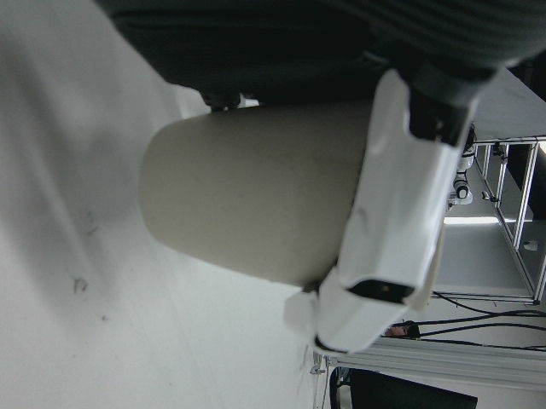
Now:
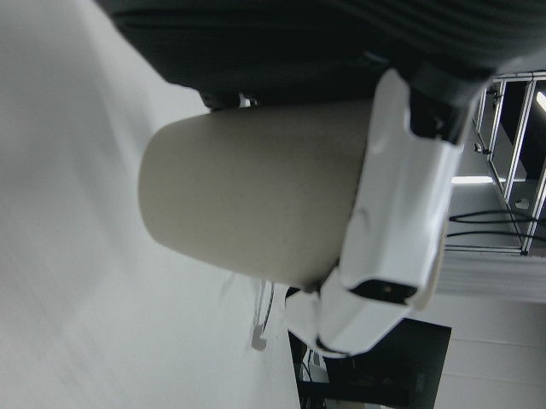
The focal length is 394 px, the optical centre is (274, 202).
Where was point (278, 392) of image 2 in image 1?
out of view
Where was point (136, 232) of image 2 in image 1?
[255, 305]
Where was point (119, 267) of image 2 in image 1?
[248, 336]
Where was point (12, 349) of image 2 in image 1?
out of view
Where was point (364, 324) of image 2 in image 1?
on the gripper
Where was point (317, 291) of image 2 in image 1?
on the gripper
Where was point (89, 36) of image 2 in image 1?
hidden
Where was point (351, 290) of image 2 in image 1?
on the gripper
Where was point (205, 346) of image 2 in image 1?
[285, 386]
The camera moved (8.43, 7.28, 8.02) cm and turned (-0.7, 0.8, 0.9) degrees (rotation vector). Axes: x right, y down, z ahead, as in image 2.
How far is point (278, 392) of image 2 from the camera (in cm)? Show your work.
Same point in image 1: out of view, so can't triangulate
Depth ≈ 71.0 cm
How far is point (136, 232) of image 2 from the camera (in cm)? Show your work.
Same point in image 1: (255, 305)
Lens distortion: small
Corrected for the turn = (255, 305) rotated by (0.7, -0.8, -0.9) degrees = (251, 300)
Parallax in x = 251 - 136 = 115 px
Pixels from centre = 251 - 274 = -23 px
Depth = (focal length × move right - pixels from centre × move ahead) / parallax = (394 × 8.43 - (-23) × 8.02) / 115 = (3321.42 - (-184.46)) / 115 = 3505.88 / 115 = 30.5 cm
